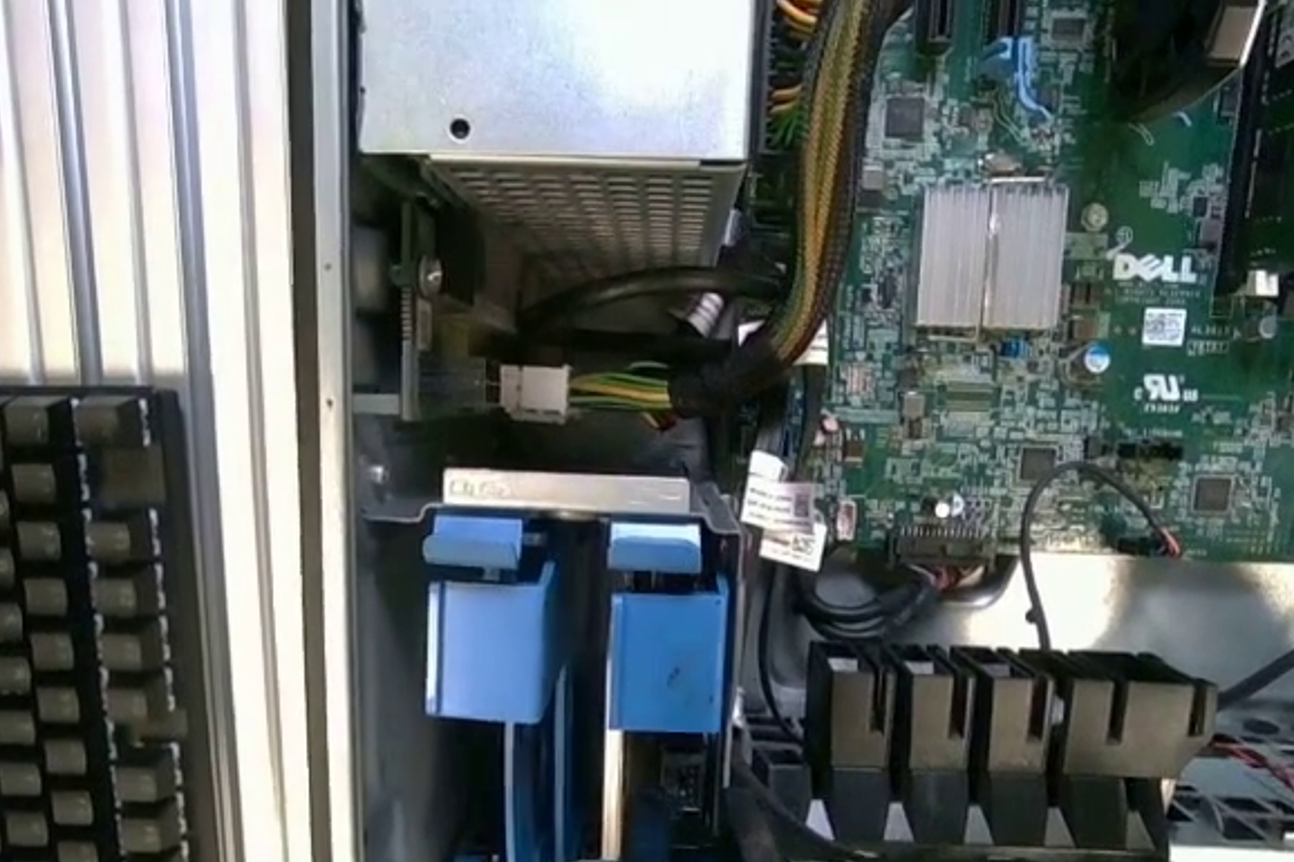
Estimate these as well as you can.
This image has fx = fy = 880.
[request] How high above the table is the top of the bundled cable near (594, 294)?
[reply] 10.2 cm
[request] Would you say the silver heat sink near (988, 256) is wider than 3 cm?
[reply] yes
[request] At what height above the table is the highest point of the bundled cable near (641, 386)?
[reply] 9.6 cm
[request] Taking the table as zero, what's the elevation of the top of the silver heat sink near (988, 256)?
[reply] 2.6 cm
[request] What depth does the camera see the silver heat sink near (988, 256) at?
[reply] 27.3 cm
